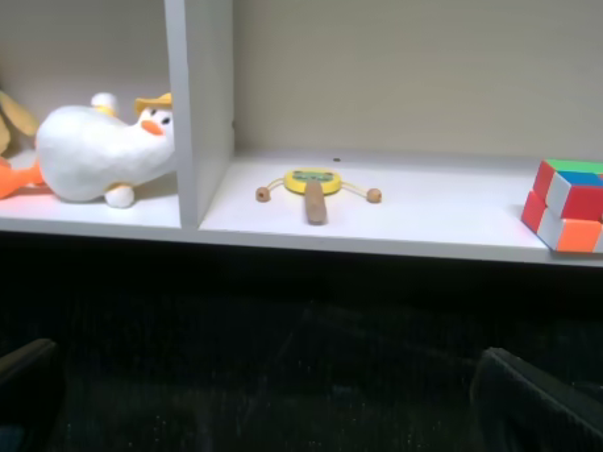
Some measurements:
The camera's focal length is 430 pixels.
The distance separating the white goose plush @ (103, 156) from the fingertips is 0.27 m.
Along where the gripper points, the separation between its tips and the colour cube @ (589, 202) is 0.18 m.
To reach the colour cube @ (589, 202), the hand has to go right.
